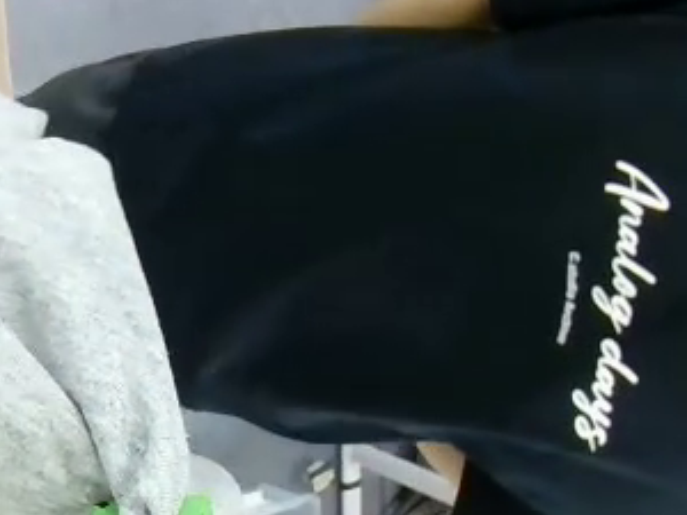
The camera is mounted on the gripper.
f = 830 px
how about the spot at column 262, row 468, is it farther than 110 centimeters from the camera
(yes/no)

Yes

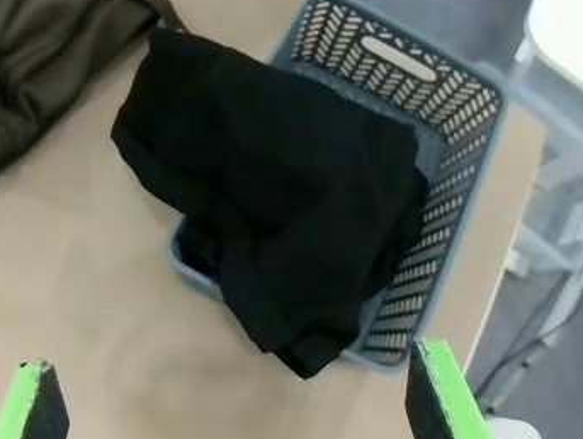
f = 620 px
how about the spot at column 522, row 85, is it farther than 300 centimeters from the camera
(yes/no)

No

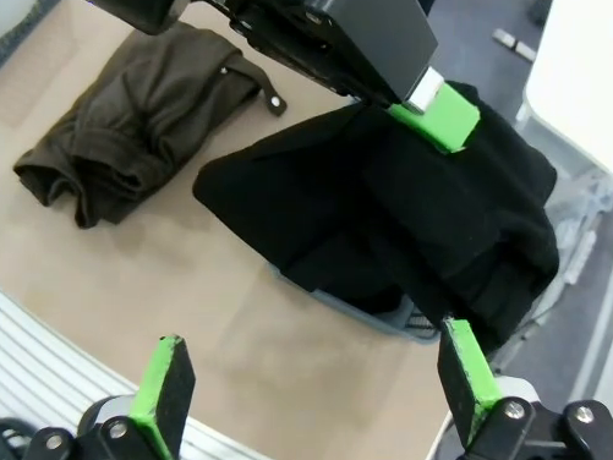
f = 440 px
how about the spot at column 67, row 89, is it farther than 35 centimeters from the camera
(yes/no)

Yes

